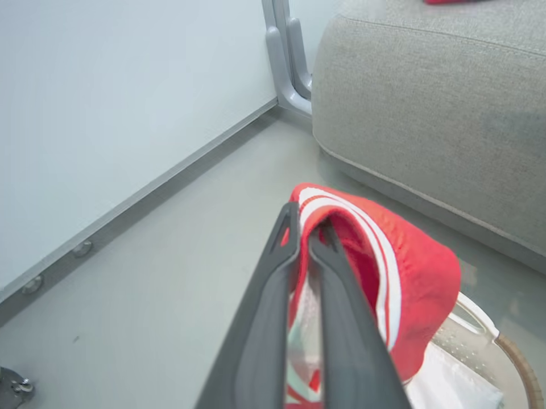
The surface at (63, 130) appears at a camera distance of 44.2 centimeters.
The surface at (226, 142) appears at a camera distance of 76.5 centimeters.
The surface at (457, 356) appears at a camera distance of 28.7 centimeters.
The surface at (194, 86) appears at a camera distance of 55.6 centimeters.
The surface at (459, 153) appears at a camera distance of 31.4 centimeters.
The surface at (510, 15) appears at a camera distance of 25.1 centimeters.
